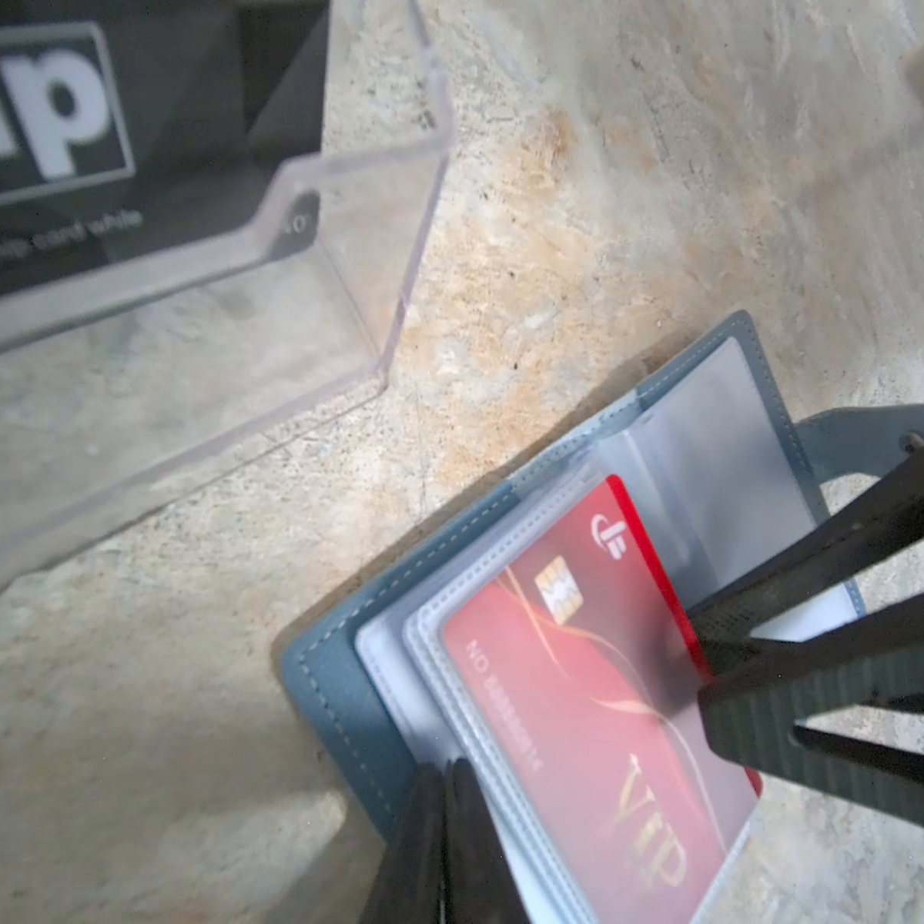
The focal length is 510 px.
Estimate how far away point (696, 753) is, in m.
0.117
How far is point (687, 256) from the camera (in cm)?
15.9
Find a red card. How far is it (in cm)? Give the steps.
Location: (567, 643)
Endpoints: (525, 550), (709, 887)
Span in pixels = √((709 − 525)² + (887 − 550)²) = 384 px
True span ≈ 8.5 cm
Depth = focal length × true span / span in pixels = 510 × 8.5 / 384 = 11.3 cm
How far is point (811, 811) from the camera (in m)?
0.161
